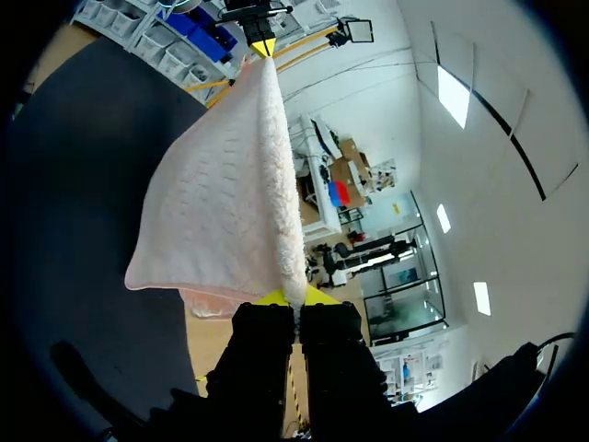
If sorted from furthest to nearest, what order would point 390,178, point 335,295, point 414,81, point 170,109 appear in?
point 390,178
point 335,295
point 414,81
point 170,109

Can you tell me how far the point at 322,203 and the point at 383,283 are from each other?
3.589 metres

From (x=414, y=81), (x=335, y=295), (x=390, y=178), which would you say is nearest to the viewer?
(x=414, y=81)

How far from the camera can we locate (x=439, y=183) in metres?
2.953

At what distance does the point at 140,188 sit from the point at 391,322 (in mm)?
5063

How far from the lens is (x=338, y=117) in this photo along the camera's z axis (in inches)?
97.94

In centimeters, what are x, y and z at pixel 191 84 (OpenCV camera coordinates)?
(-104.4, -131.6, 133.1)

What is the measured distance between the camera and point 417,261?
403.6 centimetres

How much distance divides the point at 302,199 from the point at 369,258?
4.528ft

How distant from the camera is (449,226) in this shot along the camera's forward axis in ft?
9.717

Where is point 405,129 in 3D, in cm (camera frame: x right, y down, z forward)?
(185.2, -156.9, 275.1)

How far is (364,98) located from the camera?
2215 mm

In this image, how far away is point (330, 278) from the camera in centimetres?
264.8

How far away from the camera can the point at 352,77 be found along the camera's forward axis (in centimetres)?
190.8

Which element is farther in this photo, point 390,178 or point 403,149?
point 390,178

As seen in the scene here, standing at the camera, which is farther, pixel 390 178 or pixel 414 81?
pixel 390 178

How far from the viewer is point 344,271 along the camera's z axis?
2789 millimetres

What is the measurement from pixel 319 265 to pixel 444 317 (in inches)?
133.18

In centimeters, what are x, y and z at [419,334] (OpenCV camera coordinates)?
(273.7, 262.6, 320.9)

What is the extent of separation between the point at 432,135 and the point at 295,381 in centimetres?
397.6

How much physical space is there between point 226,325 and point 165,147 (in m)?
1.298

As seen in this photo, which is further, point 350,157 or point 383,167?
point 383,167

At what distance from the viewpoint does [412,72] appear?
1.745 meters
